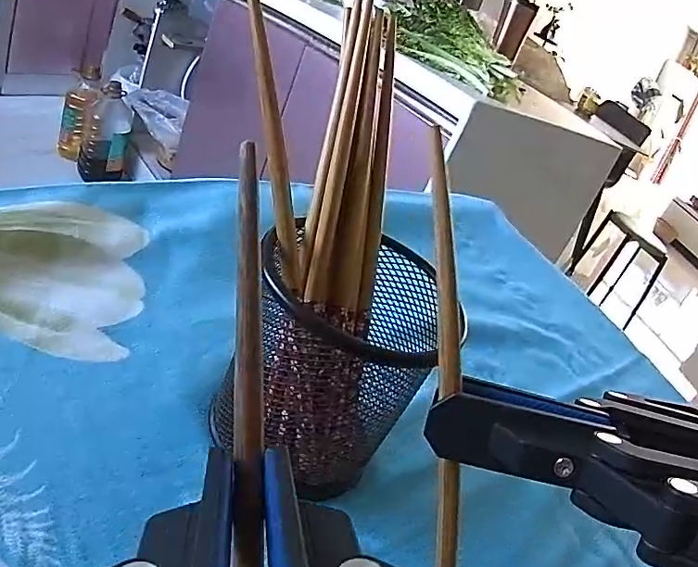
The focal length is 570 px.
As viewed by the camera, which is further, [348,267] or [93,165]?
[93,165]

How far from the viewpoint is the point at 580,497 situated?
0.436 ft

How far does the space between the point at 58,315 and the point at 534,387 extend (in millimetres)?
323

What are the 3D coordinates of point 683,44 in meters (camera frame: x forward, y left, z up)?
(5.317, -3.952, 2.718)

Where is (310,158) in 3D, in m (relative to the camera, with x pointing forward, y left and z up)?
(1.095, 0.071, 0.243)

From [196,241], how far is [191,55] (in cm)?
147.3

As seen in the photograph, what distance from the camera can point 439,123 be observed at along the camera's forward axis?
0.86m

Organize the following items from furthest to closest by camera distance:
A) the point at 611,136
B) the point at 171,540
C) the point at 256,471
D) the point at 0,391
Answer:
the point at 611,136, the point at 0,391, the point at 256,471, the point at 171,540

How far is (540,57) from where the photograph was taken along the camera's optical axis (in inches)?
92.15

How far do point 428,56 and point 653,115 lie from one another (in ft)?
19.47

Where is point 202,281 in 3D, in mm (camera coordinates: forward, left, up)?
(343, 89, 2)

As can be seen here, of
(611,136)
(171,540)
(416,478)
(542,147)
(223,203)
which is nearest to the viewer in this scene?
(171,540)

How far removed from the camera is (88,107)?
1.67m

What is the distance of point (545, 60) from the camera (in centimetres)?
235.7

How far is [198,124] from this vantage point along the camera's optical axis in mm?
1459

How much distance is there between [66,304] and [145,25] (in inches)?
71.11

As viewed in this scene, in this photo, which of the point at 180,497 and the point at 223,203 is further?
the point at 223,203

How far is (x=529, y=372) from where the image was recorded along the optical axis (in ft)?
1.36

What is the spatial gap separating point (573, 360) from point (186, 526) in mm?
426

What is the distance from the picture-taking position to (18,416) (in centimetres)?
21.5

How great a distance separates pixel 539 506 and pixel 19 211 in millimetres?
357

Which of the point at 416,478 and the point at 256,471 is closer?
the point at 256,471

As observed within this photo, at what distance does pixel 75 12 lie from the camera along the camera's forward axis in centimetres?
200.7
